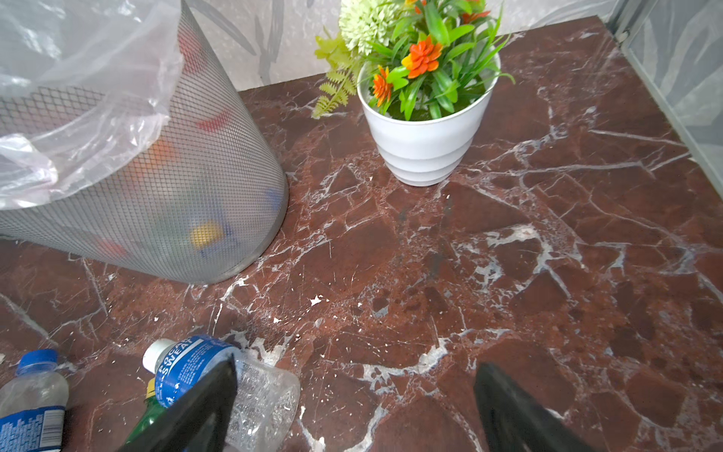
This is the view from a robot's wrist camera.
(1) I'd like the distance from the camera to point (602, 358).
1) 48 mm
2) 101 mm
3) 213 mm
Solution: 3
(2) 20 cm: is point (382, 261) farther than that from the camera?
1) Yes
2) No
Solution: 1
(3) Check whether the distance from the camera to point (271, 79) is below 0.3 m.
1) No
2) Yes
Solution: 1
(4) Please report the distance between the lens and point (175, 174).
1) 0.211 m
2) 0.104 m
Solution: 1
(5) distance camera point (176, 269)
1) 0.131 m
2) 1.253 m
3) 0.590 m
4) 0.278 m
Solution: 4
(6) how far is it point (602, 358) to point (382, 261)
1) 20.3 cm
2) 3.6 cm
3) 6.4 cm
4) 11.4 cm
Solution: 1
